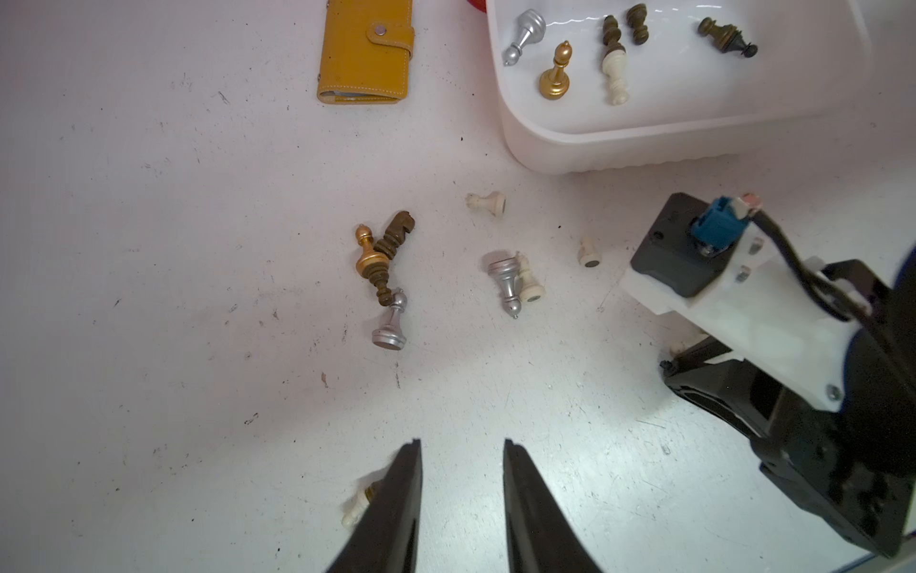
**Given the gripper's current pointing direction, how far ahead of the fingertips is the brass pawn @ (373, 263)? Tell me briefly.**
Approximately 16 centimetres.

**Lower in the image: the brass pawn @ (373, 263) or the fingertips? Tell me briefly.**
In the image, the fingertips appear lower than the brass pawn @ (373, 263).

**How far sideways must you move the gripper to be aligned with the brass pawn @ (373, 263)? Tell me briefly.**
6 centimetres to the left.

